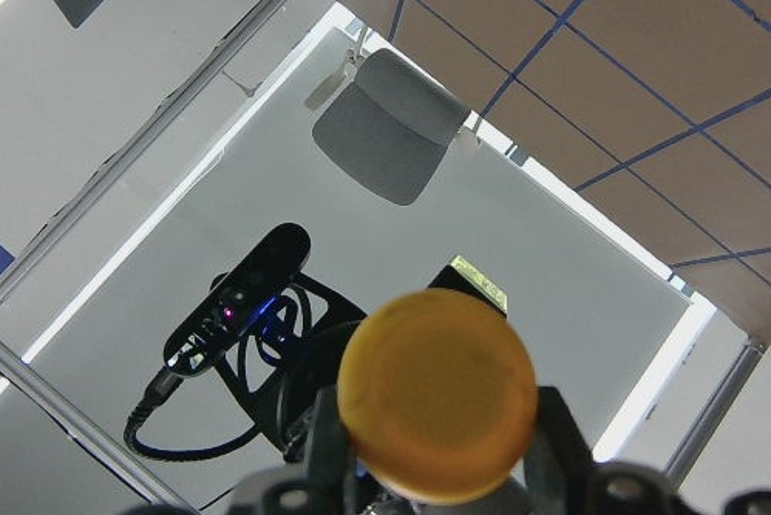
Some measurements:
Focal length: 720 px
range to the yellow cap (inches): 6
